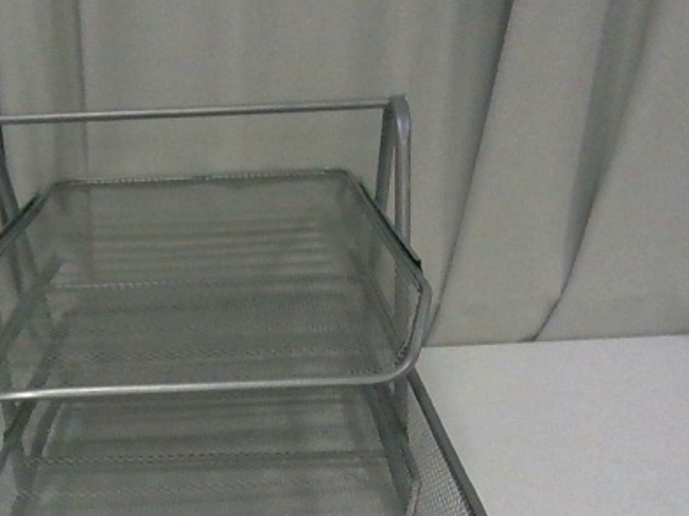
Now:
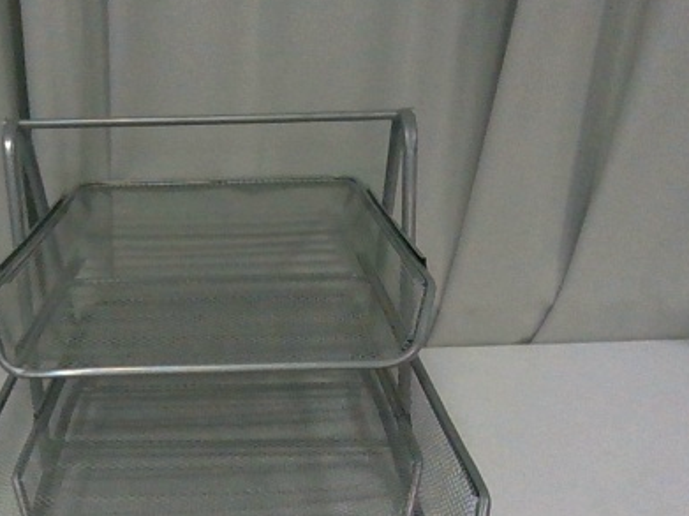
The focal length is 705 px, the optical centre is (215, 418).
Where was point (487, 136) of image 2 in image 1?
[487, 124]
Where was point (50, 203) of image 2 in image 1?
[20, 203]
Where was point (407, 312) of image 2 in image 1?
[402, 321]
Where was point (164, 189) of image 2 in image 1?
[145, 186]
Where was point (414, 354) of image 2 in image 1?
[411, 366]
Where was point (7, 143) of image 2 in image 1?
out of view
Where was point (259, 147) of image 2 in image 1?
[245, 139]
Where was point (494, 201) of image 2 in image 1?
[495, 193]
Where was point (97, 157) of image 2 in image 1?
[73, 153]
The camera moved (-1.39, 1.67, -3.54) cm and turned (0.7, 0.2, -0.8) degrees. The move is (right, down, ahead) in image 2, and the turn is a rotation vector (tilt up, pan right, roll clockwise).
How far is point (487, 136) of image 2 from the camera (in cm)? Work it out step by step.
Match in image 1: (487, 124)
Lens distortion: small
With the camera's turn undone = (487, 124) rotated by (-0.7, -0.2, 0.8) degrees = (487, 138)
Parallax in y = 138 - 136 = 2 px, too small to triangulate
Estimated depth ~ 63.7 cm
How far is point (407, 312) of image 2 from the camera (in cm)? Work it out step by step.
Match in image 1: (402, 321)
Lens distortion: small
With the camera's turn undone = (402, 321) rotated by (-0.7, -0.2, 0.8) degrees = (400, 332)
Parallax in y = 332 - 312 = 20 px
Pixels from centre = 332 - 418 = -86 px
Depth = (focal length * move down - pixels from centre * move ahead) / parallax = (705 * 1.67 - (-86) * (-3.54)) / 20 = (1177.35 - 304.44) / 20 = 872.91 / 20 = 43.6 cm
